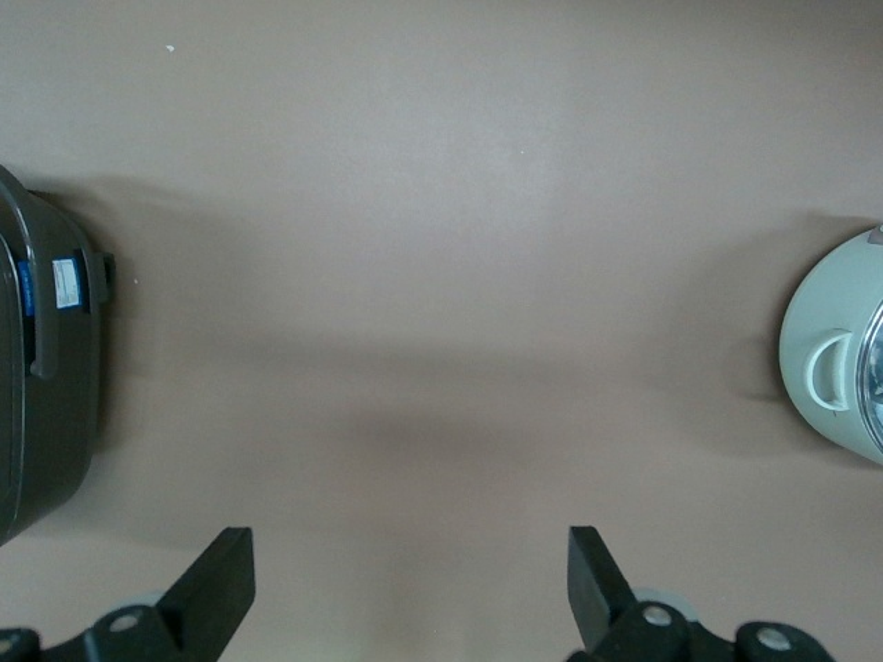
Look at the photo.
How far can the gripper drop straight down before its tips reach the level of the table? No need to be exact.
Approximately 0.43 meters
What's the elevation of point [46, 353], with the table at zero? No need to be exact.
Approximately 0.13 meters
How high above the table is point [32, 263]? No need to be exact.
Approximately 0.14 meters
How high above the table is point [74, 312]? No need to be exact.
Approximately 0.09 meters
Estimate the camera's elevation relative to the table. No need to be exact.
Approximately 0.58 meters
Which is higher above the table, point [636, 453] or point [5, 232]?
Point [5, 232]
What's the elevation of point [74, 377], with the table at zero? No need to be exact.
Approximately 0.08 meters
